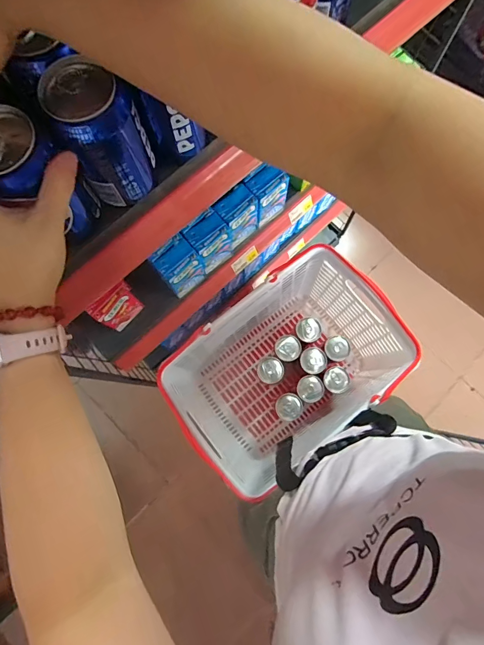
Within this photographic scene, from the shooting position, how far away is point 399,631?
0.199 m

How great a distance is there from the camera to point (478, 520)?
19.9 cm

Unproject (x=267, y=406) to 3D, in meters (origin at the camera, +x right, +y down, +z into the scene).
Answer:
(0.060, 0.201, 0.889)

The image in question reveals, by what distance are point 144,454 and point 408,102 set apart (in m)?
1.385

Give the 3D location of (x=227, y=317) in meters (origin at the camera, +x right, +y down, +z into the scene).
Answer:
(-0.028, -0.009, 0.723)

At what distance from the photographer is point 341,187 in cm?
21.2

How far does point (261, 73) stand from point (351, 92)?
44 millimetres

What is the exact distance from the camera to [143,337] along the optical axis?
68.9 cm

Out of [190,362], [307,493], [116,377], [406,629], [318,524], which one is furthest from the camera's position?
[190,362]

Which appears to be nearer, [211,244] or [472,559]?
[472,559]

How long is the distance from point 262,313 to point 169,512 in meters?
0.890

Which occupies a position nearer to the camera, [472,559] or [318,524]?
[472,559]

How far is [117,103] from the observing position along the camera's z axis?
0.891ft

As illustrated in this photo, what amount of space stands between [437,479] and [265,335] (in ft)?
2.278

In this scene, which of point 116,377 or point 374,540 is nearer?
point 374,540

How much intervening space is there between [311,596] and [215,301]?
773 mm

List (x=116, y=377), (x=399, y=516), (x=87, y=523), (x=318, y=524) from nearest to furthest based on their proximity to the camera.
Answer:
(x=399, y=516) → (x=87, y=523) → (x=318, y=524) → (x=116, y=377)

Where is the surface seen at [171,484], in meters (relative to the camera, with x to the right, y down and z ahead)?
(-0.259, 0.593, 1.351)

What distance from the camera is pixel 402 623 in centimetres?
20.2

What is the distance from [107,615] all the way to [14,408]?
15.0 centimetres

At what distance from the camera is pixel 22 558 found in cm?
24.7

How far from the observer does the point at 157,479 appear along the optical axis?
1.340m

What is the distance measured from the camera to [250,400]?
895 millimetres
